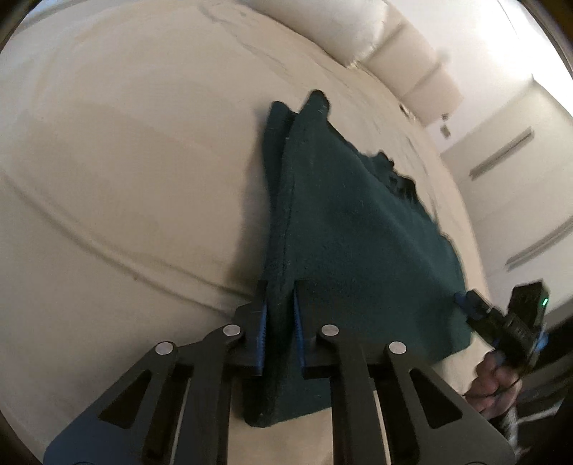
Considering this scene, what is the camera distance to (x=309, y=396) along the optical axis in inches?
4.08

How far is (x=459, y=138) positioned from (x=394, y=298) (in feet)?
8.631

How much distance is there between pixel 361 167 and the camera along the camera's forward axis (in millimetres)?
208

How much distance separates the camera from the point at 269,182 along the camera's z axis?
0.157m

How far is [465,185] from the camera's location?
163.2cm

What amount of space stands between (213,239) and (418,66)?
78.11 inches

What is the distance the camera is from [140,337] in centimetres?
7.5

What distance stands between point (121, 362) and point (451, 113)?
7.955 ft

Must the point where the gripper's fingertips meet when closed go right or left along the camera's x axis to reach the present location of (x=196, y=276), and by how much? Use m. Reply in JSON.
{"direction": "left", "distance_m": 0.041}

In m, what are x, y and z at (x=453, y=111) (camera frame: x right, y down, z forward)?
(1.618, -1.132, 1.359)

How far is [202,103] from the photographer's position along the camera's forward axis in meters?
0.153

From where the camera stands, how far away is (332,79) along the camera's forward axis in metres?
0.430

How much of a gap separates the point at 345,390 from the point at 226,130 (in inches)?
6.85

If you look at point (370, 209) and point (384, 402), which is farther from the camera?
point (370, 209)

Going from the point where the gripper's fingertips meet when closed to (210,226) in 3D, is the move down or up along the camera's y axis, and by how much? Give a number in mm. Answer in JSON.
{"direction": "up", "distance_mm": 38}

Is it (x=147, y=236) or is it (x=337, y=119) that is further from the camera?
(x=337, y=119)

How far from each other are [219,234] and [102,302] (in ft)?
0.236

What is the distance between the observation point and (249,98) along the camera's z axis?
19.3 cm

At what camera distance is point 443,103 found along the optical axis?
4.365 ft

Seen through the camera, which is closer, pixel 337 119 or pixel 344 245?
pixel 344 245

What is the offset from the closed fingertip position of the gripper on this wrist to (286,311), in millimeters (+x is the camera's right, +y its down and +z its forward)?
(3, 5, -24)

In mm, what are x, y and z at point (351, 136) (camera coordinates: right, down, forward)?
(107, -142, 298)

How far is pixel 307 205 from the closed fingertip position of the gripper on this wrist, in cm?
5.8

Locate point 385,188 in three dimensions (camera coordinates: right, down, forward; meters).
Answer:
(0.129, -0.054, 0.248)

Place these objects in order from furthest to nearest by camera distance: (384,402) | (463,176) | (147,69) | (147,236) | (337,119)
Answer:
(463,176), (337,119), (147,69), (147,236), (384,402)

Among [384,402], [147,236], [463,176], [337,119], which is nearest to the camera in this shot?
[384,402]

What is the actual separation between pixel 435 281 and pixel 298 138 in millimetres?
234
